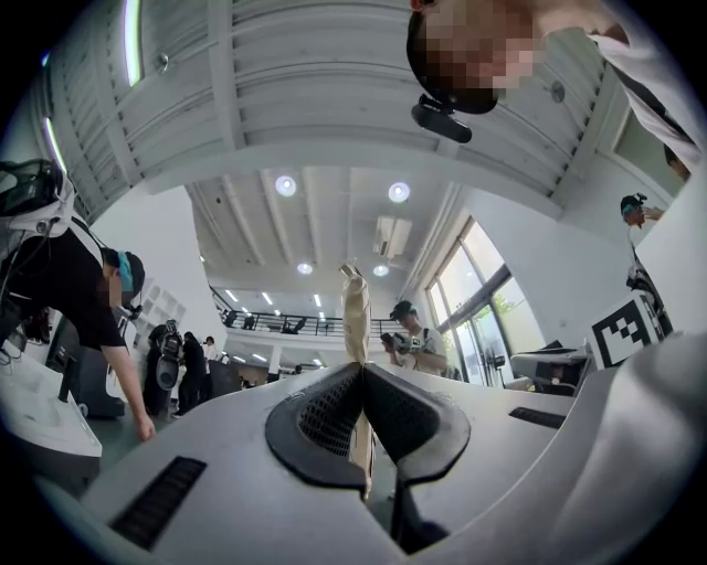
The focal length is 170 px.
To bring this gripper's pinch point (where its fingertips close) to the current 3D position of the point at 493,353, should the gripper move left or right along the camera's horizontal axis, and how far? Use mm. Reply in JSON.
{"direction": "right", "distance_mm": 2909}

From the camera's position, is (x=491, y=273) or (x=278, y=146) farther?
(x=491, y=273)

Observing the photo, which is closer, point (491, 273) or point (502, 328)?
point (502, 328)

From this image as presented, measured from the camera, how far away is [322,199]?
480.8cm

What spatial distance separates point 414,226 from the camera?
17.268 ft

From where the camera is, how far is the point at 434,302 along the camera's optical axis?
225.84 inches

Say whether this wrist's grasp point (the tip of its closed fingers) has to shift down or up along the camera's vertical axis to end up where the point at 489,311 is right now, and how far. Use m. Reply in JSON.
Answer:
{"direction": "down", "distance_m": 0.617}

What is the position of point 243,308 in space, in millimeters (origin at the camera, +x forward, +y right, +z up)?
(6870, -5302, -1256)

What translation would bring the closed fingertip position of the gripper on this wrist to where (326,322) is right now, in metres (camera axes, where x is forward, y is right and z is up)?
(6.390, -1.243, -1.597)

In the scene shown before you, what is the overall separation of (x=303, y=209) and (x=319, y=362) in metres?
6.109

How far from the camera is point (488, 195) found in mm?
2660

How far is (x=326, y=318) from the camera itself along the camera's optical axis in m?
6.508

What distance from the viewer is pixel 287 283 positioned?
664.2 centimetres

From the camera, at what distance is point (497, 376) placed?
2.578 m

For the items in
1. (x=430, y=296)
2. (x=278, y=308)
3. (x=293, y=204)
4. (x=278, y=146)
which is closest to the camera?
(x=278, y=146)

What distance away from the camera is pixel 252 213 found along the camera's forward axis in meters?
5.059

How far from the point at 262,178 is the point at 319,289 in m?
4.477

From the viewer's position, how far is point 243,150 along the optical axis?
3.310 ft

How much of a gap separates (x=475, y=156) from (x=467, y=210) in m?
2.677

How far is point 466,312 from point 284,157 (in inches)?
182.87

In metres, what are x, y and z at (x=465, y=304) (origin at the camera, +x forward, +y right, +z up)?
(3.782, 2.733, -0.569)

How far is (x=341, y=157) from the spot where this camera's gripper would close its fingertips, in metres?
1.451

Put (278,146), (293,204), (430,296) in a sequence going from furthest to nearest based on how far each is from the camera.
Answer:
(430,296) > (293,204) > (278,146)

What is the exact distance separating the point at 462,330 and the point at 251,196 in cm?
753.4

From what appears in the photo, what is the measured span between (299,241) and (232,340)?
180.53 inches

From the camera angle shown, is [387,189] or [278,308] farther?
[278,308]

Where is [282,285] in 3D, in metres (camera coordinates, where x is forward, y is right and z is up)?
(6.560, -3.104, -0.152)
